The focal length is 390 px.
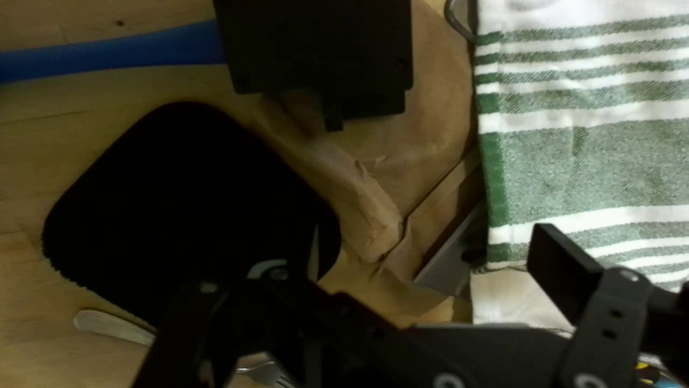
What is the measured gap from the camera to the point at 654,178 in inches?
9.89

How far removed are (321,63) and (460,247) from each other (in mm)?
152

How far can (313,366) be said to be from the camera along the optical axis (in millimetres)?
99

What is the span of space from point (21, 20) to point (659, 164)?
1.241ft

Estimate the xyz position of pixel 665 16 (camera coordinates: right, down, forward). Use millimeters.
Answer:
(179, -100, 221)

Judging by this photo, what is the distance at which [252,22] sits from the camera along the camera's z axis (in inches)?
6.88

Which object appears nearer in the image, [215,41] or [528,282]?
[215,41]

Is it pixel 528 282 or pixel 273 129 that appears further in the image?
pixel 528 282

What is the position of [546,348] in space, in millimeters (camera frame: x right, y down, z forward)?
(45, 34, 89)

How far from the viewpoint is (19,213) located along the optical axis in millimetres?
258

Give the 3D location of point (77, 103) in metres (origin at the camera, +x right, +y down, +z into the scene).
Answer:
(-0.156, -0.053, 0.230)

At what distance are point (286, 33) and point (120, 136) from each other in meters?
0.130

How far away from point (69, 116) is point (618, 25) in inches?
12.61

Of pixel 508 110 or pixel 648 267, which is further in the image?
pixel 648 267

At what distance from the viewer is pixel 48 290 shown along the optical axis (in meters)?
0.285

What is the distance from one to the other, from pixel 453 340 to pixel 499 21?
19.1cm

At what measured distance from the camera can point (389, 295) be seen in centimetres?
29.5

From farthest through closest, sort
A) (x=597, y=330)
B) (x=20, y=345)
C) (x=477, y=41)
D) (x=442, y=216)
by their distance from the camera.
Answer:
(x=20, y=345), (x=442, y=216), (x=477, y=41), (x=597, y=330)

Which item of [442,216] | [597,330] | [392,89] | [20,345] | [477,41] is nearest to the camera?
[597,330]

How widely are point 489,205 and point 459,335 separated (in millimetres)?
162

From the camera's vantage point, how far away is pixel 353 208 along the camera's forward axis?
9.89 inches

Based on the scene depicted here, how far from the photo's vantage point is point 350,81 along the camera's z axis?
7.44 inches

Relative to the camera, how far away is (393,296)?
29.5 centimetres
